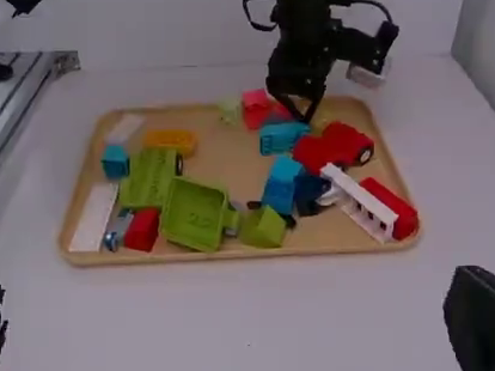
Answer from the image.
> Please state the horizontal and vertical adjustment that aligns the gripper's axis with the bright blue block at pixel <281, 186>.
right by 6 centimetres, down by 21 centimetres
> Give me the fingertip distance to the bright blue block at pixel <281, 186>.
42 centimetres
